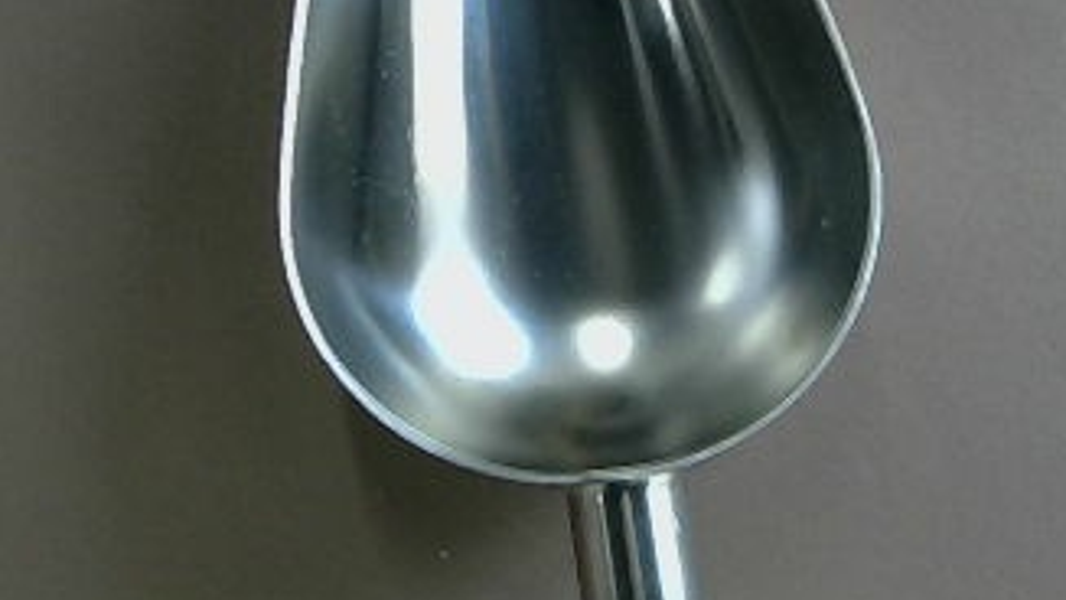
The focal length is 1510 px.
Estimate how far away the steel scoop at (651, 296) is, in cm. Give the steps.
Actual span: about 8.9 cm
Edges: (298, 296), (858, 296)
Apparent span = 858 - 298 = 560 px
Depth = focal length * actual span / apparent span = 1510 * 8.9 / 560 = 24.0 cm
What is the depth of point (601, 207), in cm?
25.8
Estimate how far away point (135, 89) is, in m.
0.290
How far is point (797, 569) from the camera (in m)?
0.272
